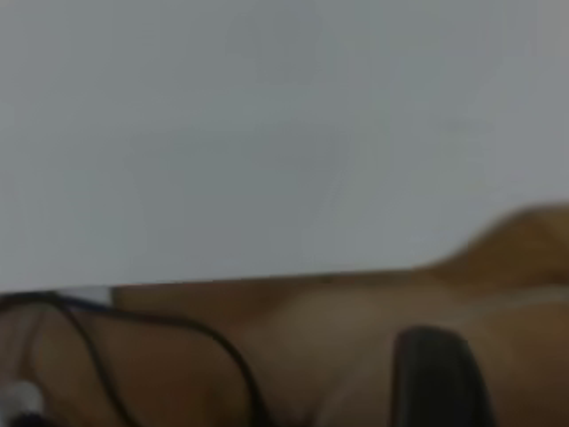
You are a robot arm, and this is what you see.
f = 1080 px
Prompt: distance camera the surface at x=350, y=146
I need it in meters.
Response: Roughly 0.475 m.

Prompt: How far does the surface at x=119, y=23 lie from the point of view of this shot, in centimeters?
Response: Approximately 47.7 cm.

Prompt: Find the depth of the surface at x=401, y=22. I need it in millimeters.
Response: The depth is 479 mm.

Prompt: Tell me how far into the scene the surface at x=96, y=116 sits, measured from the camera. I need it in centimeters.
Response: It's 47.4 cm away.

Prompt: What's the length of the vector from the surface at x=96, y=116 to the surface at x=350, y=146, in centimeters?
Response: That's roughly 11.2 cm.

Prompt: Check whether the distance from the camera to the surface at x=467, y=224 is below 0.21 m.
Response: No

